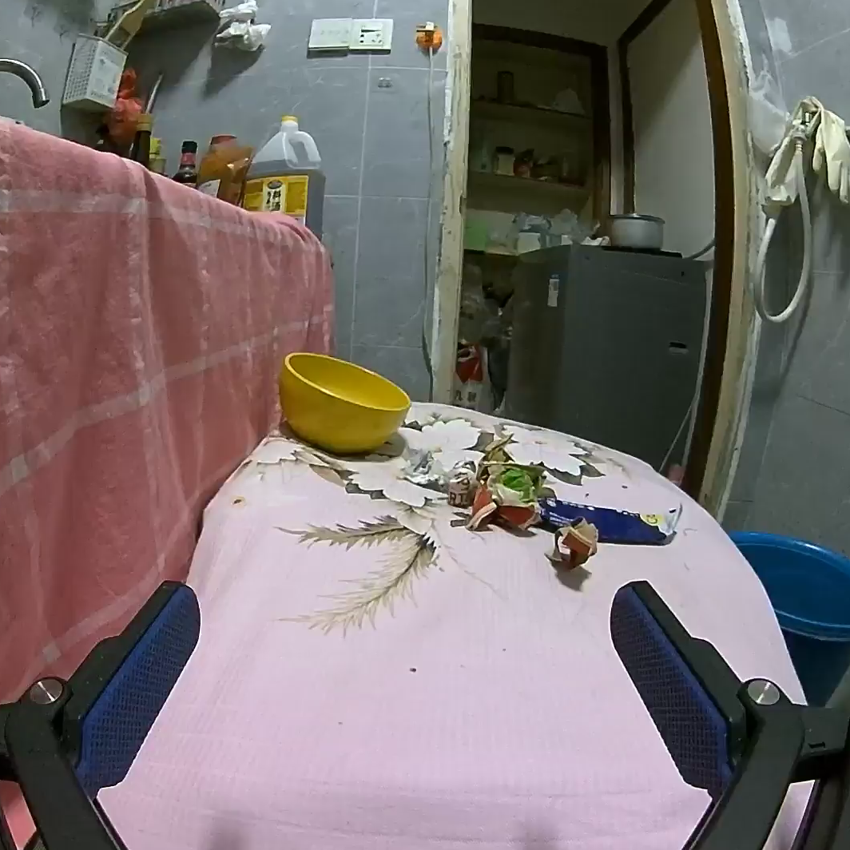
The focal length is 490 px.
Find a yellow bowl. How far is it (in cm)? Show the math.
Location: (341, 407)
Endpoints: (280, 383), (396, 428)
Apparent span = sqrt((396 - 280)^2 + (428 - 383)^2) = 124 px
Real span: about 12.1 cm
Distance from the camera = focal length * real span / apparent span = 490 * 12.1 / 124 = 47.8 cm
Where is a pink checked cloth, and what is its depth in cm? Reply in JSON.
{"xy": [21, 348], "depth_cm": 15.0}
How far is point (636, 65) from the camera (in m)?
1.489
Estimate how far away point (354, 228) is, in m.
0.879
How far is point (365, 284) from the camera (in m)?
0.910
